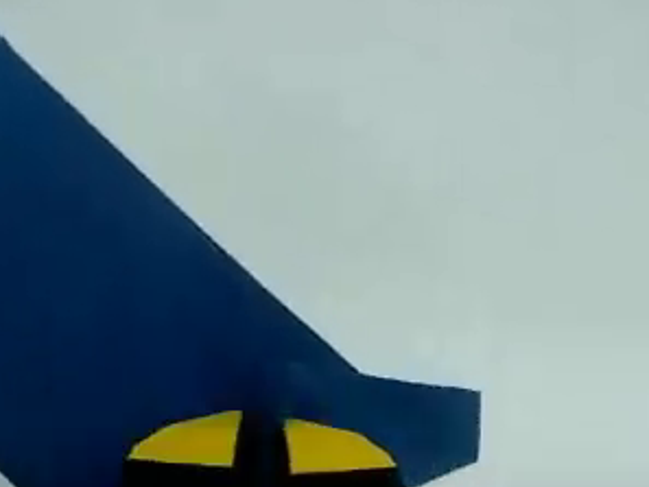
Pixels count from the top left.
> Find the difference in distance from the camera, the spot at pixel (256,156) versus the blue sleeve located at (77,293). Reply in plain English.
Something like 3.9 cm.
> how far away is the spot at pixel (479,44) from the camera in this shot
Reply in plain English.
It's roughly 23.2 cm from the lens.
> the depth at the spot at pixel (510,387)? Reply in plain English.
14.7 cm, roughly.
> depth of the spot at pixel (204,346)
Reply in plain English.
I'd estimate 13.9 cm.
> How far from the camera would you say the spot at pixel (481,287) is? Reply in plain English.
Maybe 16.3 cm.
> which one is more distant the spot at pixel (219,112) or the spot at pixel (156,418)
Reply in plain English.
My answer is the spot at pixel (219,112).
